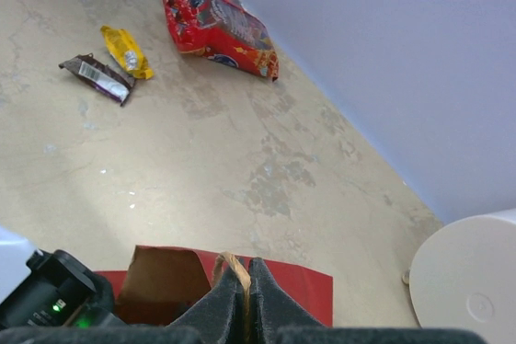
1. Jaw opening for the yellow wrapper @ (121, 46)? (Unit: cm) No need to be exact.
4 cm
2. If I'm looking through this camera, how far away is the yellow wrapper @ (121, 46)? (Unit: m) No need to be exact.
0.61 m
